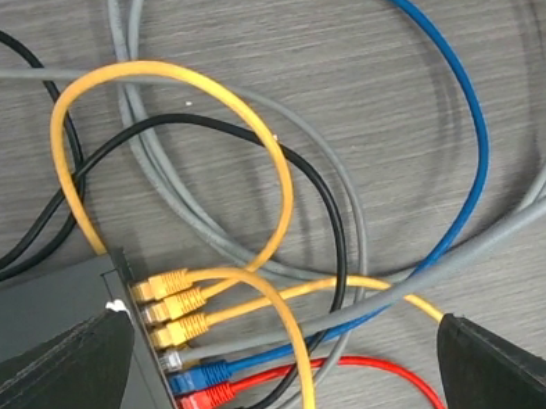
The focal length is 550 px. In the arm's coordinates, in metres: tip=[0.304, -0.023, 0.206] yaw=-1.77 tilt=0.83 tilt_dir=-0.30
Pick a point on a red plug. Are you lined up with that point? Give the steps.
Red plug: pixel (203, 402)
Where the gripper would land, going straight down: (257, 275)
Offset right in the image: about -0.029 m
Offset up in the image: about -0.076 m
Image right, in the arm's axes = (cos(yaw), sin(yaw)) = (cos(-1.77), sin(-1.77)) = (-0.198, -0.980)
Image up, in the arm's axes = (-sin(yaw), cos(yaw)) = (0.980, -0.198)
Move = offset right * image right + offset up * image up = -0.029 * (-0.198, -0.980) + (-0.076) * (0.980, -0.198) = (-0.069, 0.043) m
Goal = tip + move = (0.304, -0.023) + (-0.069, 0.043) = (0.235, 0.020) m
Distance to move = sqrt((-0.069)^2 + 0.043^2) = 0.081 m
Lined up (within 0.02 m)? 0.081 >= 0.02, so no
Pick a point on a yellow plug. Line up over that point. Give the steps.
Yellow plug: pixel (193, 326)
Where the gripper would land, going straight down: (257, 275)
Offset right in the image: about -0.034 m
Offset up in the image: about -0.031 m
Image right, in the arm's axes = (cos(yaw), sin(yaw)) = (cos(-1.77), sin(-1.77)) = (-0.198, -0.980)
Image up, in the arm's axes = (-sin(yaw), cos(yaw)) = (0.980, -0.198)
Move = offset right * image right + offset up * image up = -0.034 * (-0.198, -0.980) + (-0.031) * (0.980, -0.198) = (-0.024, 0.039) m
Goal = tip + move = (0.304, -0.023) + (-0.024, 0.039) = (0.280, 0.016) m
Distance to move = sqrt((-0.024)^2 + 0.039^2) = 0.046 m
Lined up to begin with (within 0.02 m)? 0.046 >= 0.02, so no
